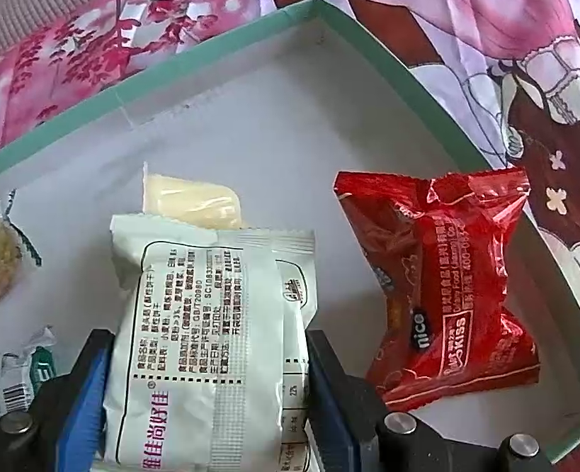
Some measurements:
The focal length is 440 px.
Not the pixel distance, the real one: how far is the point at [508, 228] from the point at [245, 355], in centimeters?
Approximately 8.7 cm.
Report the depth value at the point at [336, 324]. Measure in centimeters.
It's about 16.5 cm away.
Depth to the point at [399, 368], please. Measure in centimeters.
I'd say 12.5 cm.
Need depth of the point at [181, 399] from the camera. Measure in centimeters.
9.7 cm.
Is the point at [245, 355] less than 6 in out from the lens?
yes
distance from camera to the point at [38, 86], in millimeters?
Maybe 258 mm.
